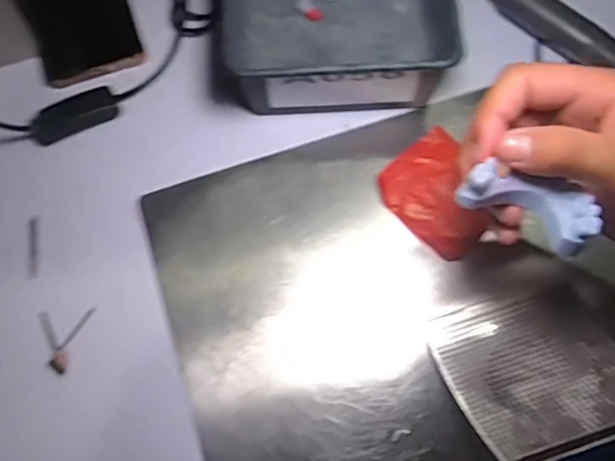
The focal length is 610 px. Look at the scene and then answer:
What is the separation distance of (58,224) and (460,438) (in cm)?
29.4

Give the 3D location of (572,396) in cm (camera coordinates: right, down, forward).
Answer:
(14.4, 9.0, 34.0)

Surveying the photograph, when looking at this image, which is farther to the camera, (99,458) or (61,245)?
(61,245)

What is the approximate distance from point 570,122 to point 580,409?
0.495 feet

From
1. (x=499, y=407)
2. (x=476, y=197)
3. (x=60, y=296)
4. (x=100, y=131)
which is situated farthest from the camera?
(x=100, y=131)

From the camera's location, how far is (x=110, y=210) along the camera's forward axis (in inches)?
16.49

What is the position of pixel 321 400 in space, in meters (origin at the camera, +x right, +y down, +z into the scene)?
(0.008, 0.103, 0.369)

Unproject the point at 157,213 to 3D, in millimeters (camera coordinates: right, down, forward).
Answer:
(-104, -12, 421)

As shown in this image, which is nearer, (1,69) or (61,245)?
(61,245)

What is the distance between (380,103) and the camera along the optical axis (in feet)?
1.45

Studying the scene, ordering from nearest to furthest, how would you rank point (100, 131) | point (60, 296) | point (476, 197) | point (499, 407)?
point (476, 197) → point (499, 407) → point (60, 296) → point (100, 131)

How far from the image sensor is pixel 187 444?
36.1 centimetres

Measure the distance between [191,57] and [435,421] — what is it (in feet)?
1.00

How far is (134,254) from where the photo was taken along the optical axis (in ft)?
1.33

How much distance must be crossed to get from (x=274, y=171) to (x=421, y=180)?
0.10 metres

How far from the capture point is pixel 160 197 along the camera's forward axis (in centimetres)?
42.3

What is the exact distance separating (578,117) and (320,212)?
171 millimetres

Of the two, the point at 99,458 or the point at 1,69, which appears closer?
the point at 99,458

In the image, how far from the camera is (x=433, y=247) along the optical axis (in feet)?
1.33

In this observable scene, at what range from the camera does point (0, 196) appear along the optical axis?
1.388 feet

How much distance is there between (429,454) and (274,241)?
0.529ft

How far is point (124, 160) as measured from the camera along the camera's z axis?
429mm

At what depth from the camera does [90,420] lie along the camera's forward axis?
14.34 inches
